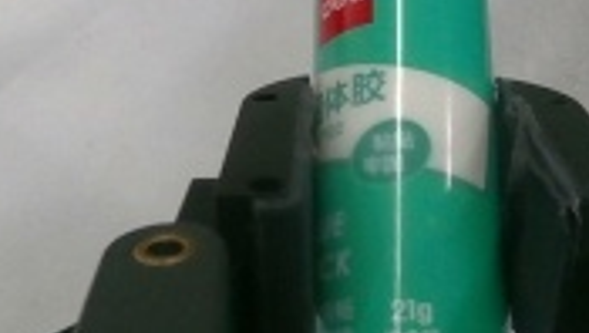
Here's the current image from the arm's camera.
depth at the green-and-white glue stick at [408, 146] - 8.5 centimetres
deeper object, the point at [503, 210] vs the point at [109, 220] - the point at [109, 220]
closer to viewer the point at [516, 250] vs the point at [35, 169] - the point at [516, 250]
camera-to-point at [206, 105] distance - 21.9 centimetres
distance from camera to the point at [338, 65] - 9.7 centimetres
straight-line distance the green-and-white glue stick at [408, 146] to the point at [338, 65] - 1.8 centimetres
